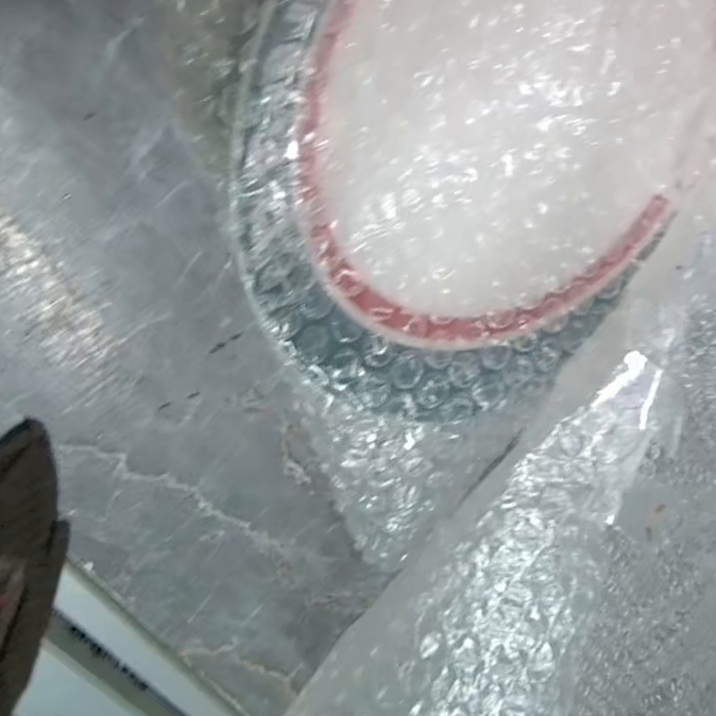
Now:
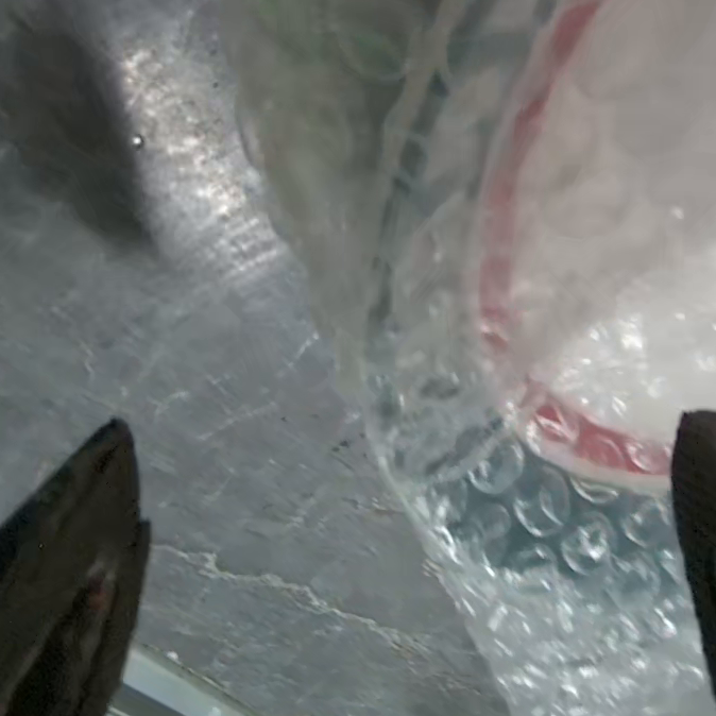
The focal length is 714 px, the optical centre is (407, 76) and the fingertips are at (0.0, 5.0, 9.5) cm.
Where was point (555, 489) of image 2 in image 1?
[362, 344]
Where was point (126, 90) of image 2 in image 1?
[85, 81]
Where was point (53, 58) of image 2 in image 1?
[44, 63]
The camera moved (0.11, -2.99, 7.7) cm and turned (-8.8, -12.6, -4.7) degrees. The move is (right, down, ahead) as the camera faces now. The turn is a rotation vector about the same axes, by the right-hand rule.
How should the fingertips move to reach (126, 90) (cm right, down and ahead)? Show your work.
In image 1: (85, 81)
Lens distortion: small
Without the rotation = (85, 81) rotated by (8.8, 12.6, 4.7) degrees = (262, -45)
Parallax in x = 262 − 126 = 136 px
Pixels from centre = 262 − 407 = -145 px
Depth = (focal length × move right − pixels from centre × move ahead) / parallax = (714 × 0.11 − (-145) × 7.7) / 136 = (78.54 − (-1116.5)) / 136 = 1195.04 / 136 = 8.8 cm
Right of the camera = (x − centre x) × depth / focal length = (126 − 407) × 8.8 / 714 = -3.5 cm
Down from the camera = (y − centre y) × depth / focal length = (90 − 76) × 8.8 / 714 = 0.2 cm
Offset = (right, down, depth) − fingertips = (-3.5, 0.2, 8.8) − (0.0, 5.0, 9.5) = (-3.5, -4.8, -0.7) cm
Between the fingers? no
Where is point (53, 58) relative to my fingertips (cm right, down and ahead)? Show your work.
In image 1: (44, 63)
Lens distortion: small
Without the rotation = (44, 63) rotated by (8.8, 12.6, 4.7) degrees = (227, -64)
Parallax in x = 227 − 53 = 174 px
Pixels from centre = 227 − 407 = -180 px
Depth = (focal length × move right − pixels from centre × move ahead) / parallax = (714 × 0.11 − (-180) × 7.7) / 174 = (78.54 − (-1386)) / 174 = 1464.54 / 174 = 8.4 cm
Right of the camera = (x − centre x) × depth / focal length = (53 − 407) × 8.4 / 714 = -4.2 cm
Down from the camera = (y − centre y) × depth / focal length = (58 − 76) × 8.4 / 714 = -0.2 cm
Offset = (right, down, depth) − fingertips = (-4.2, -0.2, 8.4) − (0.0, 5.0, 9.5) = (-4.2, -5.2, -1.1) cm
Between the fingers? no
